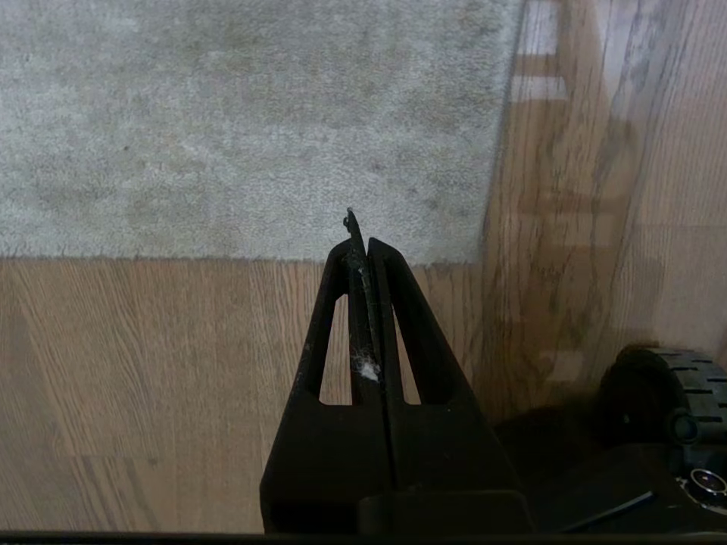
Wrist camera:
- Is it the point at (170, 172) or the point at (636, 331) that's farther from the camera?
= point at (636, 331)
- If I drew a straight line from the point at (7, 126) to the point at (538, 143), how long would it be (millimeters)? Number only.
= 489
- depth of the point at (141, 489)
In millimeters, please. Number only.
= 638
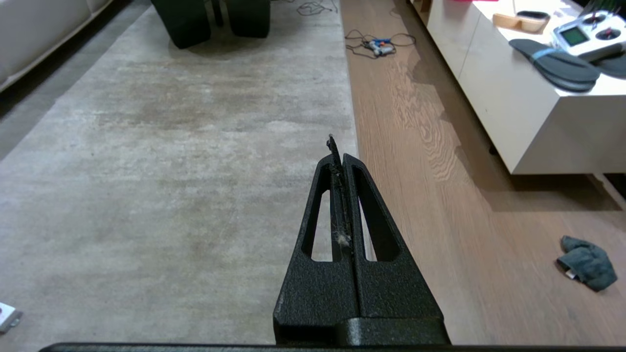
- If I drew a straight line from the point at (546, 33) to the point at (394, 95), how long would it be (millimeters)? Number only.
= 624
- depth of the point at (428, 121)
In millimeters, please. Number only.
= 1379
